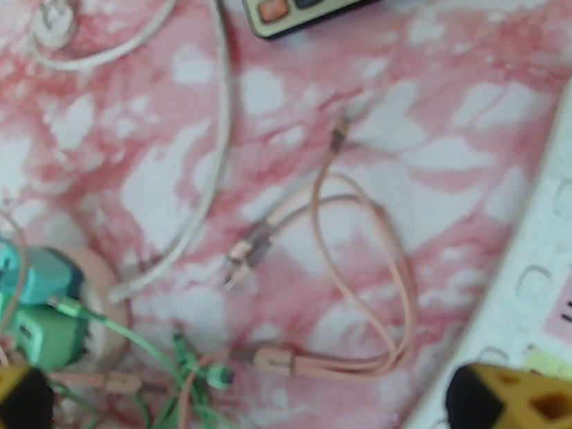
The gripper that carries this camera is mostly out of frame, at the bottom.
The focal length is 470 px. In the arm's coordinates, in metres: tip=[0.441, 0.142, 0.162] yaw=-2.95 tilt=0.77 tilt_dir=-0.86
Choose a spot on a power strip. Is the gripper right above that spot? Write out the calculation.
Power strip: at (565, 291)
Where the gripper would land: (384, 317)
Offset right in the image ~ 0.094 m
Offset up in the image ~ 0.010 m
Image right, in the arm's axes = (cos(yaw), sin(yaw)) = (cos(-2.95), sin(-2.95)) = (-0.982, -0.190)
Image up, in the arm's axes = (-sin(yaw), cos(yaw)) = (0.190, -0.982)
Move = offset right * image right + offset up * image up = 0.094 * (-0.982, -0.190) + 0.010 * (0.190, -0.982) = (-0.090, -0.028) m
New position = tip + move = (0.441, 0.142) + (-0.090, -0.028) = (0.351, 0.114) m
Distance to move = sqrt((-0.090)**2 + (-0.028)**2) = 0.094 m
Lined up (within 0.02 m)? 0.094 >= 0.02, so no
